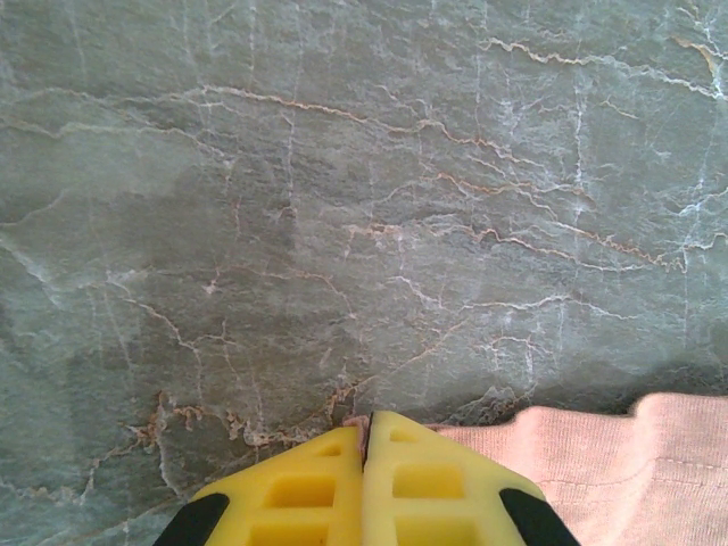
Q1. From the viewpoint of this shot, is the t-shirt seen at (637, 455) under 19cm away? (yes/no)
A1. Yes

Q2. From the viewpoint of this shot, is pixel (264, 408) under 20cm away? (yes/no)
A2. Yes

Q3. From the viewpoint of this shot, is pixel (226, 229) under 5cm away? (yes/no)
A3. No

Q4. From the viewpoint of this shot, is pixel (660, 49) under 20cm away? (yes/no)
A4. Yes

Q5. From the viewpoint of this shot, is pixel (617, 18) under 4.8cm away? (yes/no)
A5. No

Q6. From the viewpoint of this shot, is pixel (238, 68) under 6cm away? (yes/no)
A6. No

